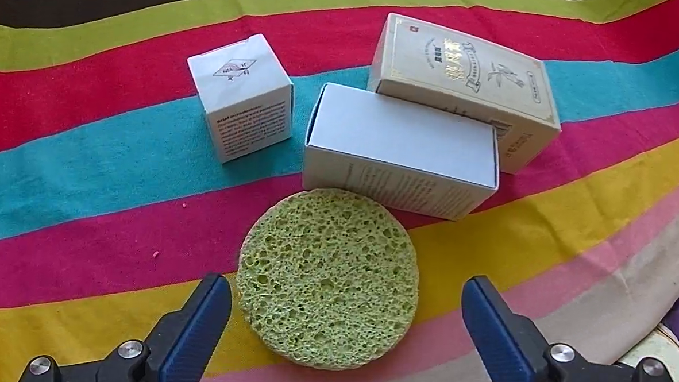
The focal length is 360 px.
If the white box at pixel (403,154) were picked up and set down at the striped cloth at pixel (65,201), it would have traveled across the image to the left.
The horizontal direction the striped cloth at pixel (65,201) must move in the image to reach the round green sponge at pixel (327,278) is right.
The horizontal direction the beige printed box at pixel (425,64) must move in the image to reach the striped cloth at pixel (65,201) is left.
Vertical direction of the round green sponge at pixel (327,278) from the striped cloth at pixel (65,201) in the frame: down
